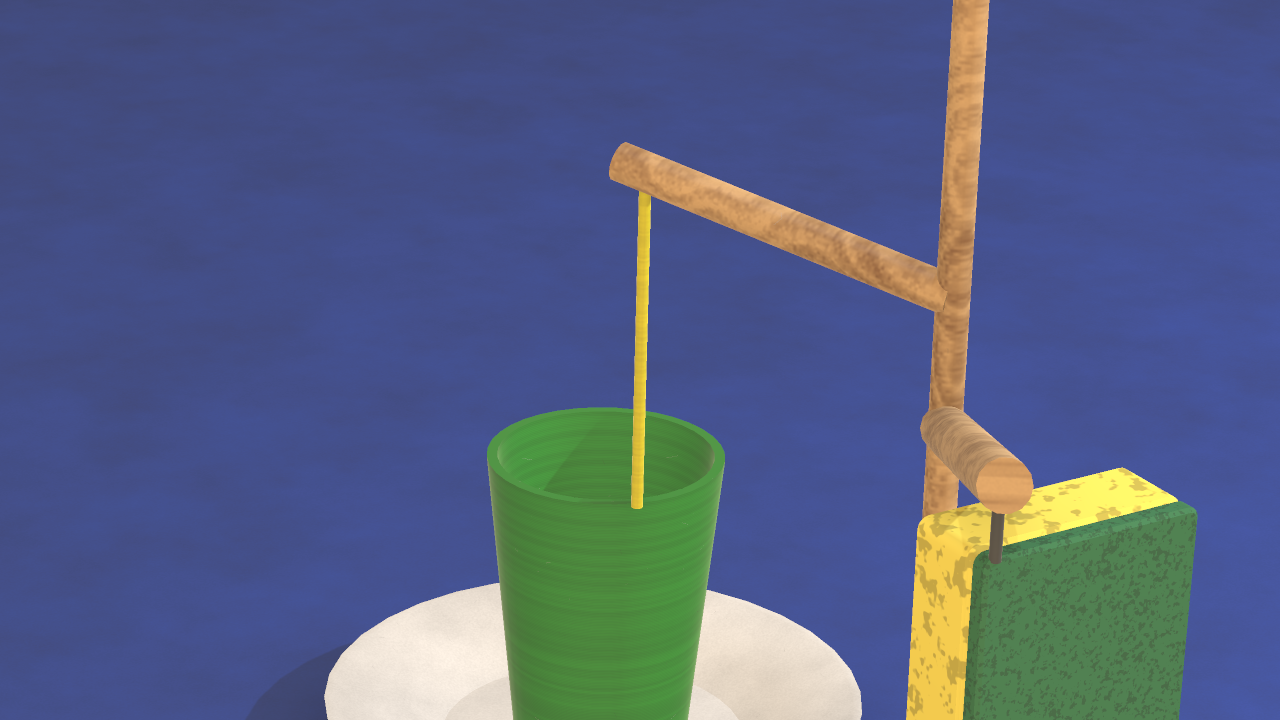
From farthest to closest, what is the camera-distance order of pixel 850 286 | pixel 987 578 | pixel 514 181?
pixel 514 181
pixel 850 286
pixel 987 578

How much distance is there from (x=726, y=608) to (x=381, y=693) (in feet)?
0.455

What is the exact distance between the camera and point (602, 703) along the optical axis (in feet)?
3.343

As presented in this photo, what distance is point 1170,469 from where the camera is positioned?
1491 mm

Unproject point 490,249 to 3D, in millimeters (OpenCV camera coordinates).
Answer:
(-72, -53, 1711)

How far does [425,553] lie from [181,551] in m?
0.095

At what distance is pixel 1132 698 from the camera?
85.5cm

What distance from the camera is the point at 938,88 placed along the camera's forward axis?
6.425 feet

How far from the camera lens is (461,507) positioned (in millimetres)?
1439

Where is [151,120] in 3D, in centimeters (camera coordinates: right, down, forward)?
(-25.7, -12.6, 187.6)

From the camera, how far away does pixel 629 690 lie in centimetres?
101.8

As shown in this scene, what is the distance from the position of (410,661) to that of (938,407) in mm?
406

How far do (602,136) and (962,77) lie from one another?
986 millimetres

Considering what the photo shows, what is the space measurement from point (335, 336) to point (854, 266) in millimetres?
709

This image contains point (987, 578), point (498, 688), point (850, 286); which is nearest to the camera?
point (987, 578)

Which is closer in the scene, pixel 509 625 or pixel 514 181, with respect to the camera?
pixel 509 625

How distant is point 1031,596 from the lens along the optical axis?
825mm

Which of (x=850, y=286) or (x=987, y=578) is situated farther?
(x=850, y=286)

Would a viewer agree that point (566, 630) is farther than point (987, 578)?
Yes

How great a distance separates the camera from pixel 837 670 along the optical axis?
1273 millimetres

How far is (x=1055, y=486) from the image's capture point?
0.854 metres

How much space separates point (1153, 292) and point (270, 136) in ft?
1.566

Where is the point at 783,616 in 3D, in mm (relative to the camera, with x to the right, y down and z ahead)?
(53, 94, 1310)
